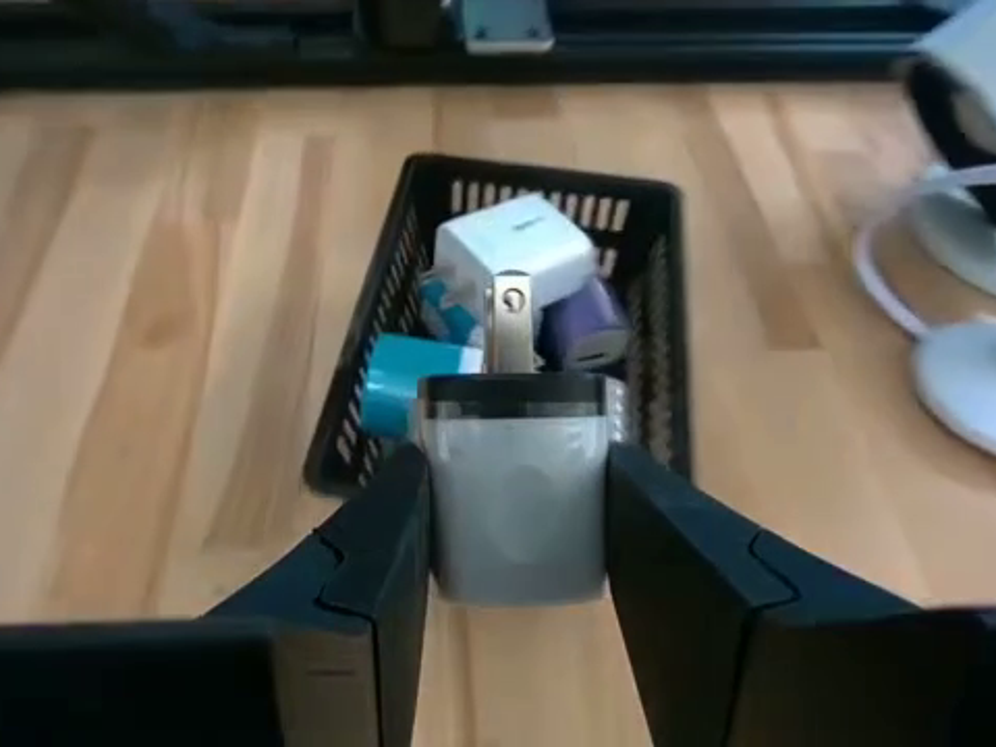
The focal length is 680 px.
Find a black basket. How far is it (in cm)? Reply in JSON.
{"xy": [625, 208], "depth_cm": 27.8}
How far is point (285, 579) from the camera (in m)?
0.064
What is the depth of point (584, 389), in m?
0.100
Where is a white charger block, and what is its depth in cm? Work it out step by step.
Location: (519, 237)
Endpoints: (447, 280), (585, 236)
Size in pixels = sqrt((585 - 447)**2 + (280 - 236)**2) = 145 px
Physical size ~ 5.3 cm
Distance = focal length * physical size / size in pixels = 680 * 5.3 / 145 = 24.9 cm
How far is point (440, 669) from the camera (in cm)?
21.4
